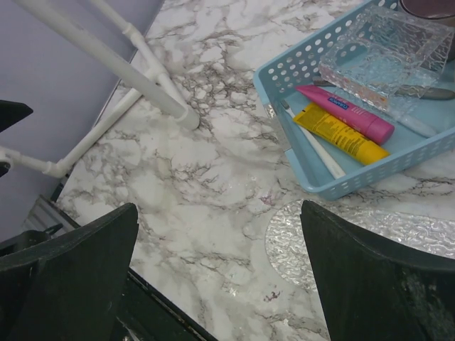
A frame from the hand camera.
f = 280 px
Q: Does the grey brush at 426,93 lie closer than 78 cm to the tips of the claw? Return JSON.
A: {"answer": true}
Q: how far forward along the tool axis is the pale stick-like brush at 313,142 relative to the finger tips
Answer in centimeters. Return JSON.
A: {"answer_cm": 21.6}
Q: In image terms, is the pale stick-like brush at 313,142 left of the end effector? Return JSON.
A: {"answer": false}
